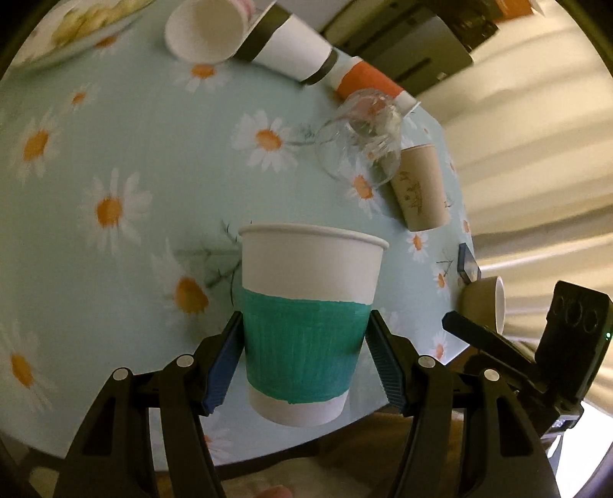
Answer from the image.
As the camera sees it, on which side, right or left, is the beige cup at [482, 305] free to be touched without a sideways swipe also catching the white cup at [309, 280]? Right.
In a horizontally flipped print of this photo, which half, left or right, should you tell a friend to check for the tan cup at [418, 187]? Left.
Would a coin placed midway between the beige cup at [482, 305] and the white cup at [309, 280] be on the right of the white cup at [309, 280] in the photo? Yes.
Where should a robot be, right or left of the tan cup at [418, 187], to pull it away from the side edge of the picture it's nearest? Left.
